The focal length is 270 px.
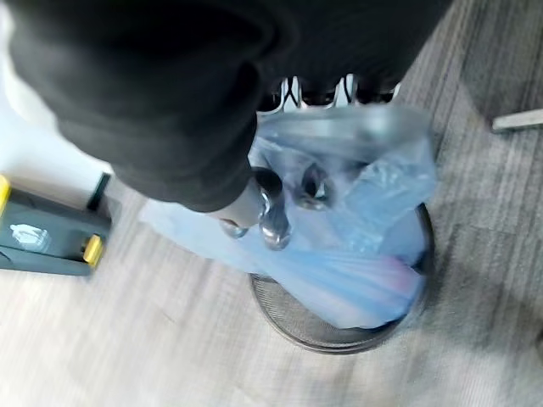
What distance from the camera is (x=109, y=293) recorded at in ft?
2.802

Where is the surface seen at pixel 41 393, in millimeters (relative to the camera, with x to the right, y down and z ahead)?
(-742, 611, 902)

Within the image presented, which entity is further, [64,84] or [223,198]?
[223,198]

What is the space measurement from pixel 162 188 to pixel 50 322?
4.190 feet

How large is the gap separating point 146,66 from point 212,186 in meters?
0.039

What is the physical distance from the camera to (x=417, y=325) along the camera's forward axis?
0.413 m

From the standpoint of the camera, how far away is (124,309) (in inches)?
31.02

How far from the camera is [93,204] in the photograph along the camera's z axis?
44.23 inches

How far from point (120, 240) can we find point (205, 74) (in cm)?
99.2

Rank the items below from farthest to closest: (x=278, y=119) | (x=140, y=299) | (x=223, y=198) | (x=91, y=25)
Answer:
(x=140, y=299) > (x=278, y=119) > (x=223, y=198) > (x=91, y=25)

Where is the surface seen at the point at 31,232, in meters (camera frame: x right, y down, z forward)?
(-0.800, 0.063, 0.942)

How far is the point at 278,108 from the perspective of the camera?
13.7cm

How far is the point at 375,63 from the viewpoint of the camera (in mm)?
65

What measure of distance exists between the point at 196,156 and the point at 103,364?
936 mm

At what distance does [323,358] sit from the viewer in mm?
466

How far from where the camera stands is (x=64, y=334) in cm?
93.1

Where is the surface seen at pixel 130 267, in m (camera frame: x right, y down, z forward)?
(-0.401, 0.163, 0.832)

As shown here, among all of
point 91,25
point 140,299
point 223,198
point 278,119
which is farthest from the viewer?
point 140,299

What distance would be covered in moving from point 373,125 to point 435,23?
91mm

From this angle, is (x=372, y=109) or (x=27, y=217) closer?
(x=372, y=109)

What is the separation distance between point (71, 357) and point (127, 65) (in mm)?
1121

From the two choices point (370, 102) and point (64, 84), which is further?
point (370, 102)

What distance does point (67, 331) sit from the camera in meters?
0.926
